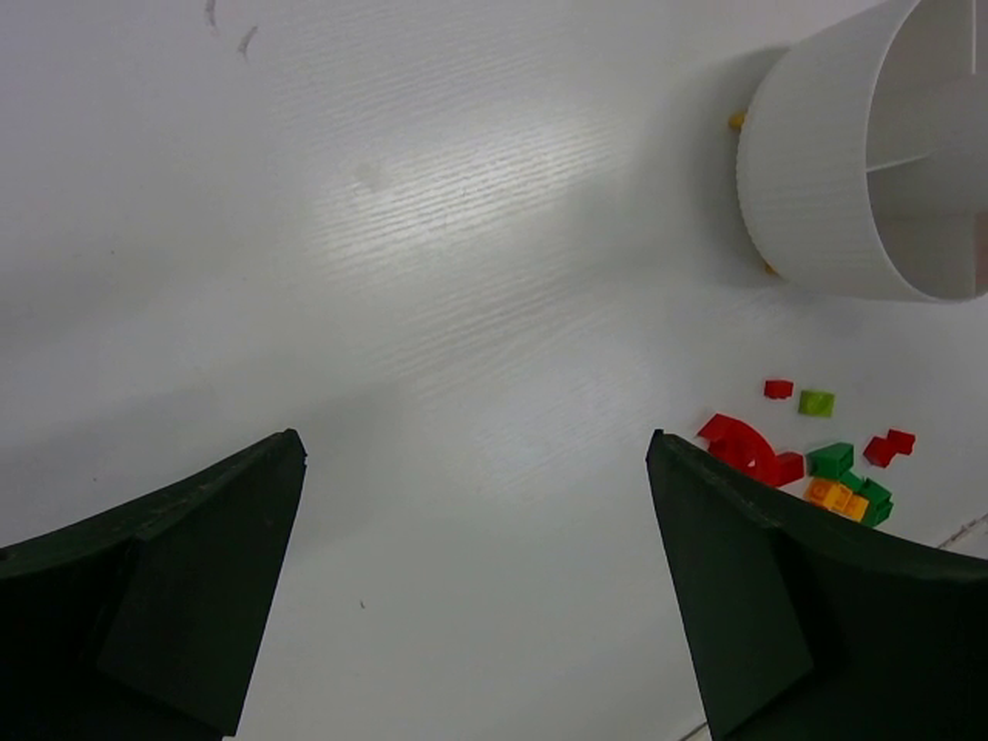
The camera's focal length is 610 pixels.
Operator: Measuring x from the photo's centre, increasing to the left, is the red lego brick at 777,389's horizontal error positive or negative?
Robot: Negative
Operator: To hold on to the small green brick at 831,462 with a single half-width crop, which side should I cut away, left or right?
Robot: Left
